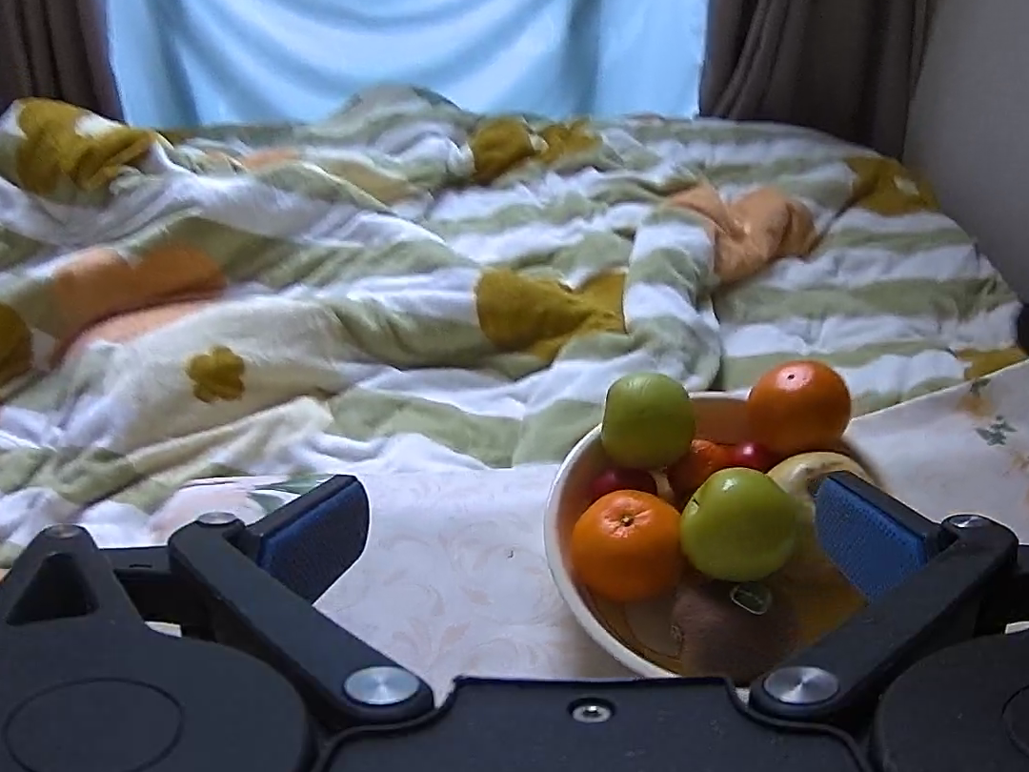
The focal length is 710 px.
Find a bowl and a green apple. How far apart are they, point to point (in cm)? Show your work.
Bowl: at (630, 632), depth ≈ 31.3 cm
Green apple: at (741, 529), depth ≈ 29.6 cm
Offset in the image plane ≈ 7.3 cm
Depth offset = 31.3 - 29.6 = 1.7 cm
Distance = √(offset in the image plane² + depth offset²) = √(7.3² + 1.7²) = 7.5 cm
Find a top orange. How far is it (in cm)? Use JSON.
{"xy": [799, 404], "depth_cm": 36.7}
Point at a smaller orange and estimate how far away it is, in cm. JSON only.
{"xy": [625, 542], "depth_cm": 31.9}
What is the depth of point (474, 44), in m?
1.403
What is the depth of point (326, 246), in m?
0.863
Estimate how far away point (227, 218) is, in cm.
79.9
